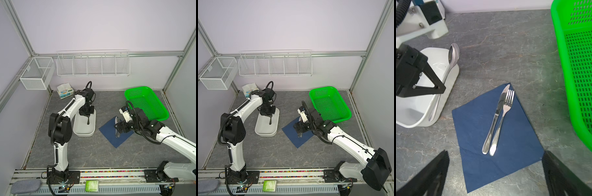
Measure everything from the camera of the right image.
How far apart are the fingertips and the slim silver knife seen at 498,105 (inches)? About 7.9 inches
